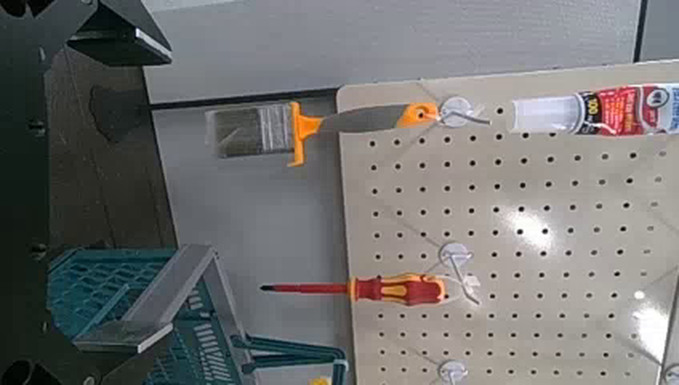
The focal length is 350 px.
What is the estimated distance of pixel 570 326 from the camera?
445mm

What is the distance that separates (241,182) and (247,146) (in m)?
0.131

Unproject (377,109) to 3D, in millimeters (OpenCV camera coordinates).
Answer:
(35, -85, 340)

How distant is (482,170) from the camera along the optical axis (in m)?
0.408

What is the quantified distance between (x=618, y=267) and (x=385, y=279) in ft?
0.964

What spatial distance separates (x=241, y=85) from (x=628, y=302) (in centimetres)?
55.7

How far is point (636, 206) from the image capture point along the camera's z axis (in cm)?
39.8

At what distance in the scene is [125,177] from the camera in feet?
1.389

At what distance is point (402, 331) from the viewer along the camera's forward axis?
47.5 cm

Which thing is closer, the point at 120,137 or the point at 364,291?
the point at 364,291

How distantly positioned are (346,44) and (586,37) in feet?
0.882

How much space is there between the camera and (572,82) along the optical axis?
1.228 feet

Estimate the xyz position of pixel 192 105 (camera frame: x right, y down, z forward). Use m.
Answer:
(-0.186, -0.115, 0.433)

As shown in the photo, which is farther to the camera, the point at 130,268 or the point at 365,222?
the point at 365,222

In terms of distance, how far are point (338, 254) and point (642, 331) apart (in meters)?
0.398

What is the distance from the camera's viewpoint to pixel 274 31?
42.1cm

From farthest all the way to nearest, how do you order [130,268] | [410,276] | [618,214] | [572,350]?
[572,350], [618,214], [410,276], [130,268]

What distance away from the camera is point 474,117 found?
0.382 m

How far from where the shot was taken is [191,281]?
285 mm

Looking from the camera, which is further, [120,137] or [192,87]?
[192,87]

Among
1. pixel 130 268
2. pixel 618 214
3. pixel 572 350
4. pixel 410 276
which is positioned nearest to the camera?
pixel 130 268

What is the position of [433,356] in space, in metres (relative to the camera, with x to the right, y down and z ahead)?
(0.127, 0.223, 0.480)

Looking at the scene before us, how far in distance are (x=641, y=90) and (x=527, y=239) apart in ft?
0.642
